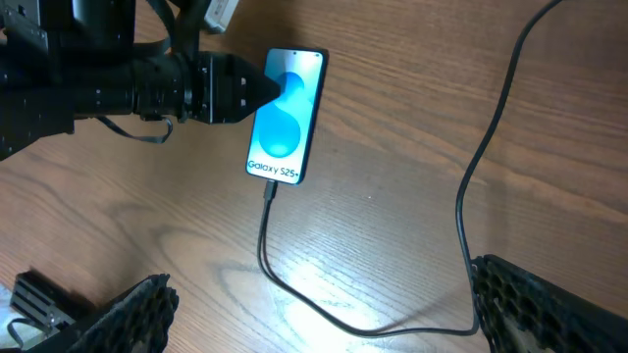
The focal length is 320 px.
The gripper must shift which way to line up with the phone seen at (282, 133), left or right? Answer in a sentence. The lateral correction needed for the phone seen at (282, 133) is to the left.
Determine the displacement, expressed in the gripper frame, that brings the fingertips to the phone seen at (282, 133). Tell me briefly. It's 36 mm left, 42 mm down and 293 mm forward.
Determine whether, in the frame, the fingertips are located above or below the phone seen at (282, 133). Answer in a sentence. The fingertips appear below the phone seen at (282, 133) in the frame.
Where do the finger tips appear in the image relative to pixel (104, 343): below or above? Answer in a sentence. The finger tips appear above pixel (104, 343) in the image.
